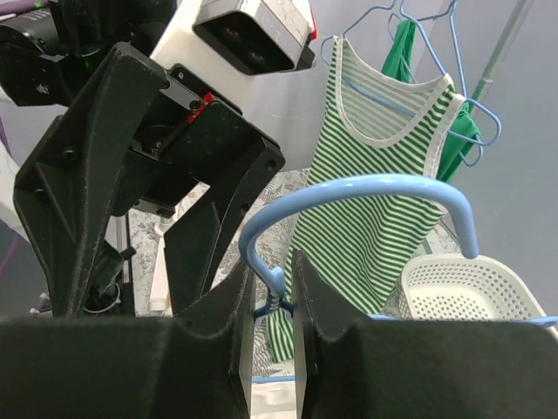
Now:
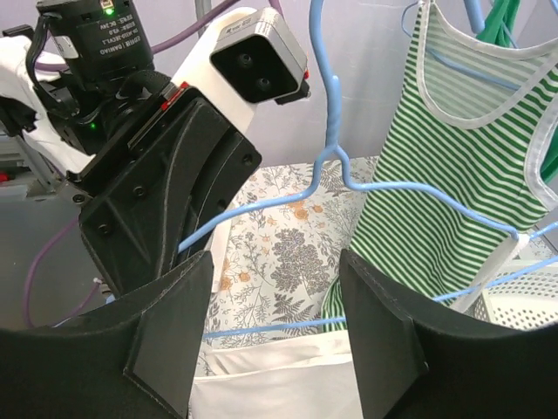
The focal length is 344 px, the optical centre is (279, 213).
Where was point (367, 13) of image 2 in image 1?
hidden
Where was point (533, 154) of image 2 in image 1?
[428, 169]
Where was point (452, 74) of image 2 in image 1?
[365, 100]
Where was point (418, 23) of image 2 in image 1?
[334, 54]
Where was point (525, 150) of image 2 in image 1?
[422, 166]
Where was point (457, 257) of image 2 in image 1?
[379, 257]
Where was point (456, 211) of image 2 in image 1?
[375, 217]
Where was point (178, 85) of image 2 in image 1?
moved
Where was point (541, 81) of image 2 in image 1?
[429, 112]
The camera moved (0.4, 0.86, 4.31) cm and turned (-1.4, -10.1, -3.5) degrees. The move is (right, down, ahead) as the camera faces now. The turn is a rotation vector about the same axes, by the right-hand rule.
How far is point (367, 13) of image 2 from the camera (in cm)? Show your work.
Same point in image 1: hidden, so can't triangulate
Depth ≈ 64.5 cm
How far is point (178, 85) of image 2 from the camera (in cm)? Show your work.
Same point in image 1: it moved, so can't triangulate
Depth ≈ 18.7 cm
